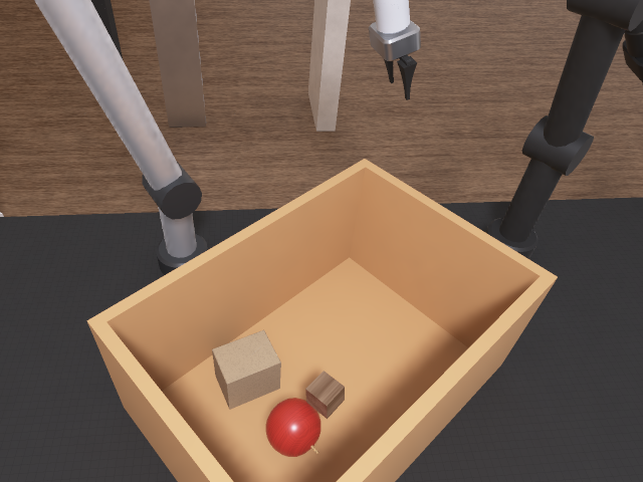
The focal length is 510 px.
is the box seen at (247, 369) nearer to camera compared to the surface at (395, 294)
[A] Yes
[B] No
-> [A]
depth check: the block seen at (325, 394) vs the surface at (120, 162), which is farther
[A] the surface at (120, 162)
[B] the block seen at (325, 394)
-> [A]
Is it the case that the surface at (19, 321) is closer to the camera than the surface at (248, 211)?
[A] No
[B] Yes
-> [B]
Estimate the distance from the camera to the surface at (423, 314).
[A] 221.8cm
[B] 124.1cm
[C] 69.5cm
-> [C]
